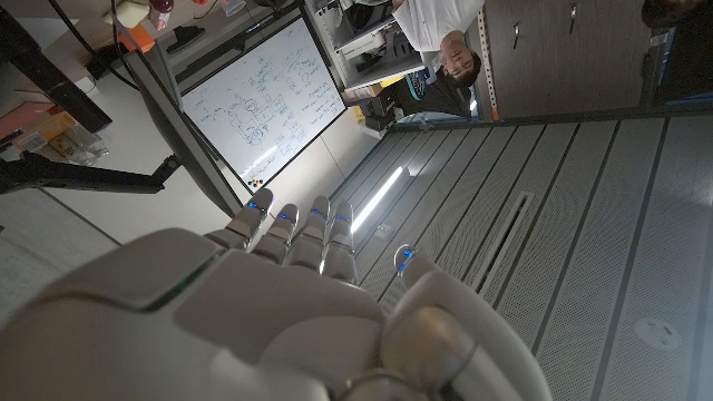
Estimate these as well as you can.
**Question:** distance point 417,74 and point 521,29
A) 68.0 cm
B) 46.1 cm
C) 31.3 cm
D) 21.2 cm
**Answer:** A)

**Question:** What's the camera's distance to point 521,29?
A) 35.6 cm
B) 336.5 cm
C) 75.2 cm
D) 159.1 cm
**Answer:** D)

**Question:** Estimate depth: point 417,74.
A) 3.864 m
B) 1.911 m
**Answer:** B)

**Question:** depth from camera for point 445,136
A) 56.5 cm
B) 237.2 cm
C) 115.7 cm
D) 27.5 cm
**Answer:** B)

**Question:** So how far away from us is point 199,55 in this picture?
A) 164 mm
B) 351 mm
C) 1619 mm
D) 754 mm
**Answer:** C)

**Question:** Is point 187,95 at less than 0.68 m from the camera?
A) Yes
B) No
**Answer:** B)

